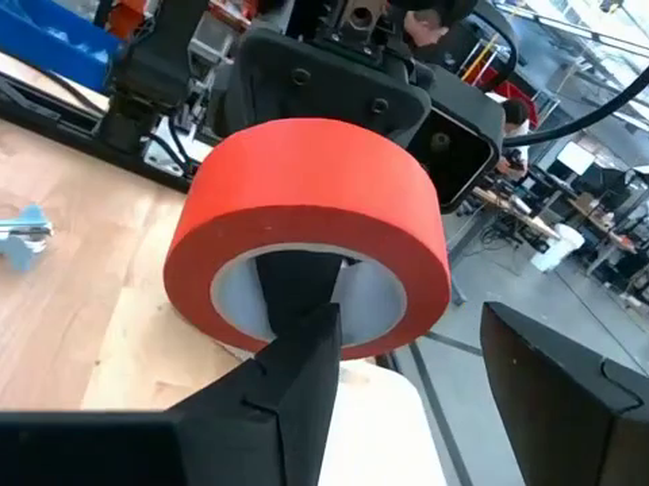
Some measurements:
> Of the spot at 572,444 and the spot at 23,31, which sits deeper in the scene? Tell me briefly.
The spot at 23,31, I'd say.
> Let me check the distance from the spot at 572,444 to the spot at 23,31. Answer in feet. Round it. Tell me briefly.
Approximately 8 ft.
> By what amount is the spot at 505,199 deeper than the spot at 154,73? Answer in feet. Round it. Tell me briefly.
Around 7 ft deeper.
